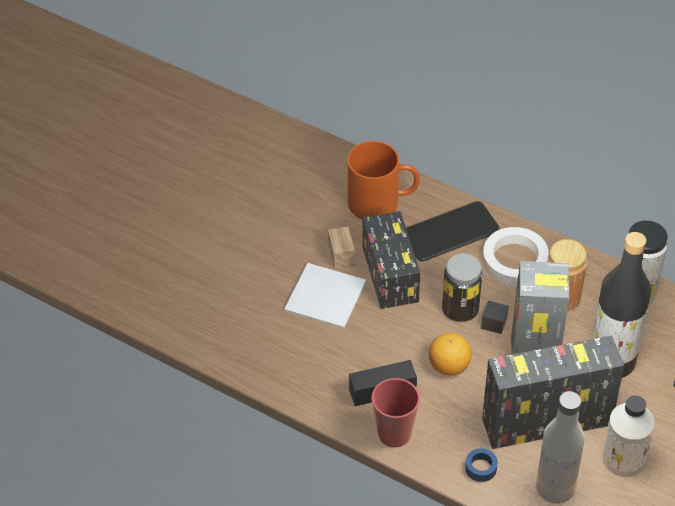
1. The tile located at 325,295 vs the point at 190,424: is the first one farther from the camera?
No.
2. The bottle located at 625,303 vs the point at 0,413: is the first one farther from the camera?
No.
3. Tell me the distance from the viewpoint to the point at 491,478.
The estimated depth of the point at 491,478 from the camera is 2.59 meters.
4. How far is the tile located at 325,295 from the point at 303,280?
The straight-line distance between the tile located at 325,295 and the point at 303,280 is 0.05 meters.
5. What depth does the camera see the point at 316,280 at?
The camera sees the point at 316,280 at a depth of 2.84 meters.
